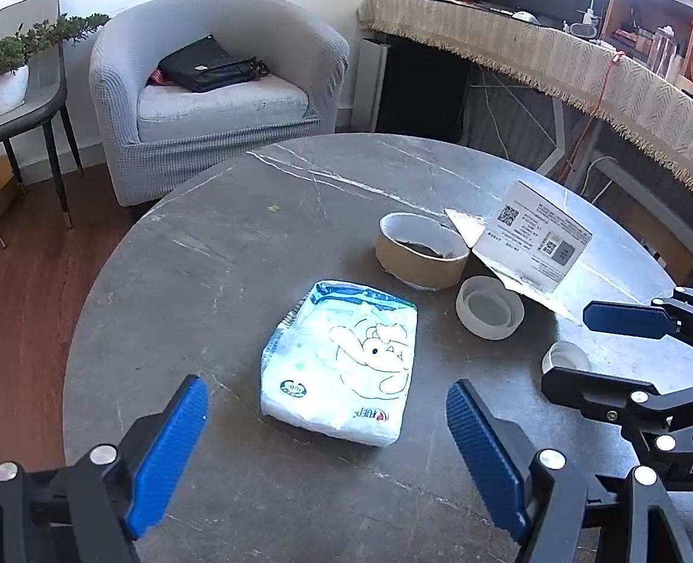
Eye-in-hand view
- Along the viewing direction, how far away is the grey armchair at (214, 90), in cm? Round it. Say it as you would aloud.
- Ninety-two centimetres
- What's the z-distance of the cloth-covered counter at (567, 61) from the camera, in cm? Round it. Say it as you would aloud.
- Sixty-eight centimetres
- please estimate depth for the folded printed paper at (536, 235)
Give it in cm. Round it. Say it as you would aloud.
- Twenty centimetres
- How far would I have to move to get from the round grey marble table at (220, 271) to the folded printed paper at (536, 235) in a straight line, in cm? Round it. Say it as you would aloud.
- Nineteen centimetres
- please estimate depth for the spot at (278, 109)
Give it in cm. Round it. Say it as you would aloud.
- Ninety-three centimetres
